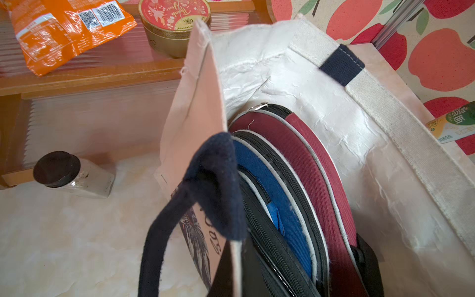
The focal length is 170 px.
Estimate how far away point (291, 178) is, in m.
0.12
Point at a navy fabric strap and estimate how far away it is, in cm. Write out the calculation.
Position in the image: (342, 66)
Edge pixels: (330, 55), (354, 77)
Size in pixels = sqrt((354 - 330)**2 + (77 - 55)**2) = 33 px
Physical size ~ 2.9 cm
Distance = focal length * physical size / size in pixels = 170 * 2.9 / 33 = 14.9 cm
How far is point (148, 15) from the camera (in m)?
0.22
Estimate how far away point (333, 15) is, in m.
0.51
